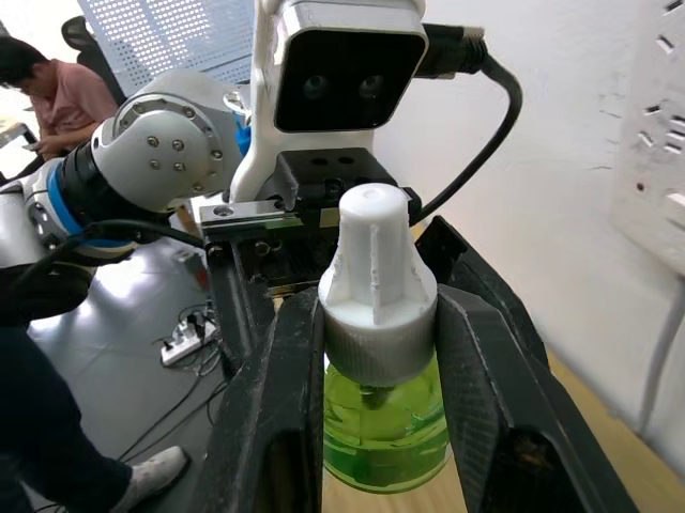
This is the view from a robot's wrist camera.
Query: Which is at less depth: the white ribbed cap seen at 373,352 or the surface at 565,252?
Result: the white ribbed cap seen at 373,352
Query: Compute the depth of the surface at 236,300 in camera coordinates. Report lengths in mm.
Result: roughly 123mm
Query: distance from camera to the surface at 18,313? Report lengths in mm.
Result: roughly 259mm
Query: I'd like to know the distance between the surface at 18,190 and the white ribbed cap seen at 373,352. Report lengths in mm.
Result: roughly 261mm
